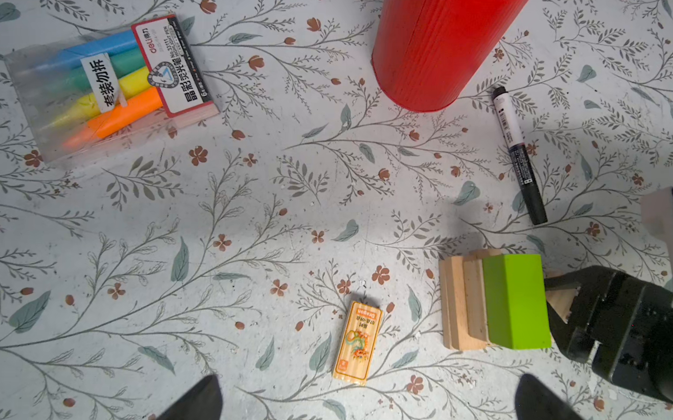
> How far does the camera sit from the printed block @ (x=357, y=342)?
24.9 cm
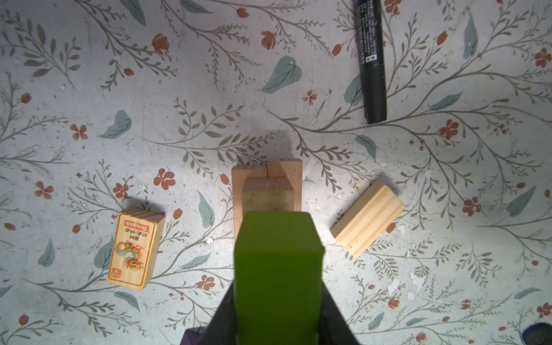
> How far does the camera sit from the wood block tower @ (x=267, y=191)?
10.7 cm
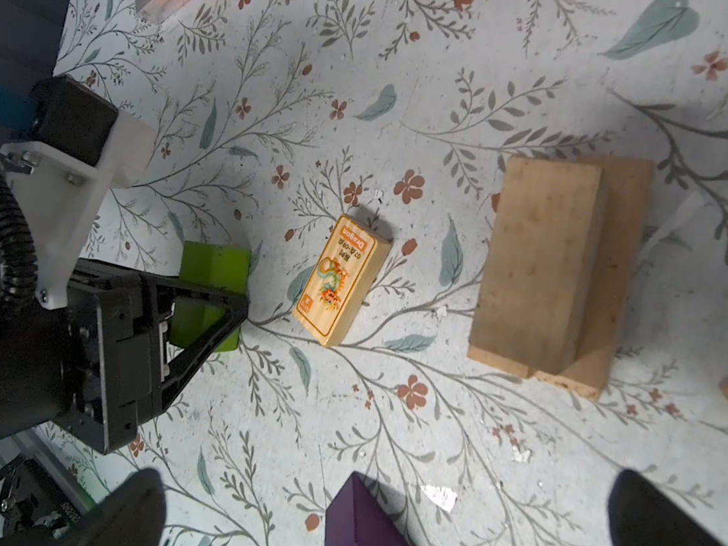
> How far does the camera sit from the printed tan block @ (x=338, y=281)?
23.2 cm
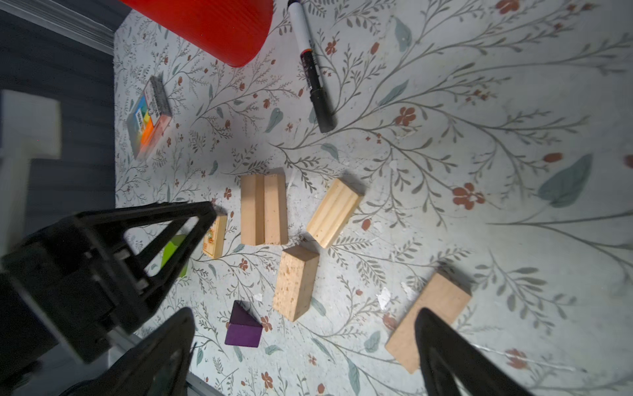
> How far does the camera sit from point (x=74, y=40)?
58.9 cm
